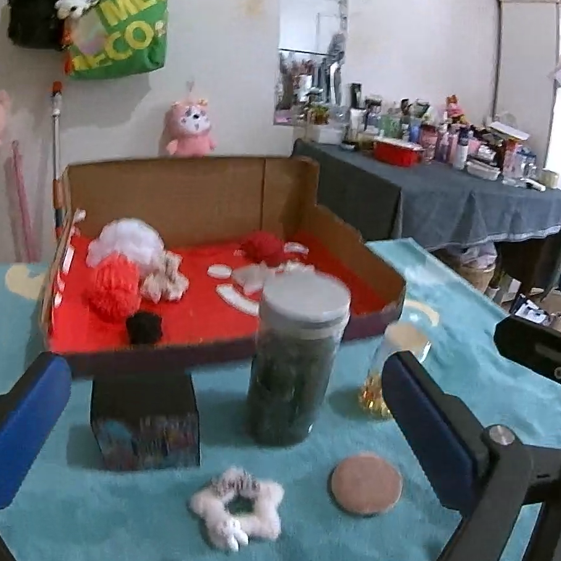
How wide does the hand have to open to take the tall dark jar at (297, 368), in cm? 5.1 centimeters.
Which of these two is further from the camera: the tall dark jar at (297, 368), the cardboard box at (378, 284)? The cardboard box.
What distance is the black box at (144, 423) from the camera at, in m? 0.208 meters.
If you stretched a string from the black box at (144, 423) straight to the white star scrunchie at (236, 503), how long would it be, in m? 0.081 meters.
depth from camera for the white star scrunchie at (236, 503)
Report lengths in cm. 20.3 centimeters.
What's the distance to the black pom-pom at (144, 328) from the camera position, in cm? 34.2 centimeters.
